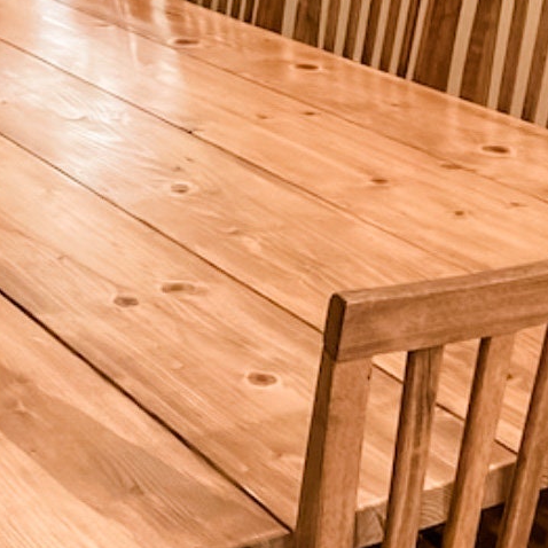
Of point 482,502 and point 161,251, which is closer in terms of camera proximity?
point 482,502

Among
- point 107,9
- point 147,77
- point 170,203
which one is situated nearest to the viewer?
point 170,203

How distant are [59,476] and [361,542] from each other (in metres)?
0.24

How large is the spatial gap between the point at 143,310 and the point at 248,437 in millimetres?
271

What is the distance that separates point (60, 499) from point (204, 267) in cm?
47

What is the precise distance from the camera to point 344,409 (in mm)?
851

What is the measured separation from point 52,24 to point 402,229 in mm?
1069

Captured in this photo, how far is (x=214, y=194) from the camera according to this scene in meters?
1.69

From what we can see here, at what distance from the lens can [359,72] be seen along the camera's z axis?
2246 mm

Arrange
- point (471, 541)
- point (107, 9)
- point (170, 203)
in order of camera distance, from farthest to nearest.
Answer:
point (107, 9) → point (170, 203) → point (471, 541)

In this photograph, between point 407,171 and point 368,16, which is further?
point 368,16

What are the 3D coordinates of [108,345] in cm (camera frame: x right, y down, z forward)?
(-15, 7, 130)

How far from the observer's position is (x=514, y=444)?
3.73 ft

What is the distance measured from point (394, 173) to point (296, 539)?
914 millimetres

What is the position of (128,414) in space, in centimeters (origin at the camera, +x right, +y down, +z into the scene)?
(-12, 12, 118)

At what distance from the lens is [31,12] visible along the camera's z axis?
251 centimetres

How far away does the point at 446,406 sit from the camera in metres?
1.19

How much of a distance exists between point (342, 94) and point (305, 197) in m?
0.48

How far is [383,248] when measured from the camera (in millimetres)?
1536

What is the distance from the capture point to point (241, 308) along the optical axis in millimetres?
1384

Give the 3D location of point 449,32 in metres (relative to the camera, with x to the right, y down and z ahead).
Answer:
(0.28, -0.39, 2.30)

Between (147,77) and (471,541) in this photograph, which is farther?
(147,77)

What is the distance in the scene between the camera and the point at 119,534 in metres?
1.01
